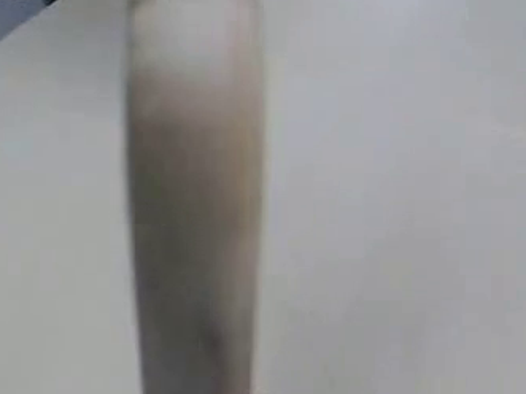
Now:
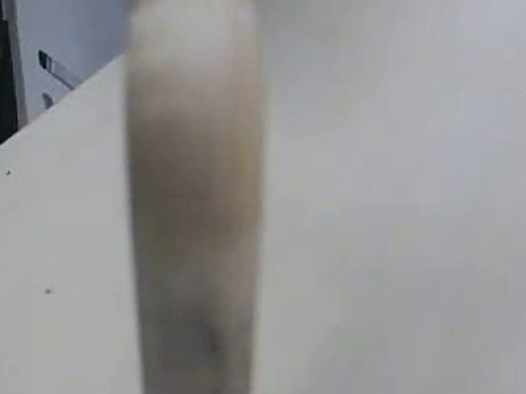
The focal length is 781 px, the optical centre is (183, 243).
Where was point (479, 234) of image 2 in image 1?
[306, 200]
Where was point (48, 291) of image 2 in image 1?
out of view
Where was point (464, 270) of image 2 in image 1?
[292, 230]
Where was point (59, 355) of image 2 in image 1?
out of view
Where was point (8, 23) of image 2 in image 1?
out of view
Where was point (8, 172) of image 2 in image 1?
out of view
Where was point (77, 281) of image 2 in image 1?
out of view
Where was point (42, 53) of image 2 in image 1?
out of view
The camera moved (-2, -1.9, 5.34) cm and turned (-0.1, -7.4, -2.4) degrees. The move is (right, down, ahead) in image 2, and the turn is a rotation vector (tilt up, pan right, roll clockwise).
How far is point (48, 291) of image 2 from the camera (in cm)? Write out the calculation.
In image 1: out of view, so can't triangulate
Estimated depth ~ 38.0 cm
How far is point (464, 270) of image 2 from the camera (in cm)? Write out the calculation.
In image 1: (292, 230)
Lens distortion: small
Corrected for the turn = (292, 230) rotated by (0.1, 7.4, 2.4) degrees = (398, 235)
Disparity in x = 398 - 464 = -66 px
Pixels from centre = 398 - 183 = 215 px
Depth = (focal length * move right - pixels from centre * move ahead) / disparity = (781 * (-2) - 215 * 5.34) / (-66) = (-1562 - 1148.1) / (-66) = -2710.1 / (-66) = 41.1 cm
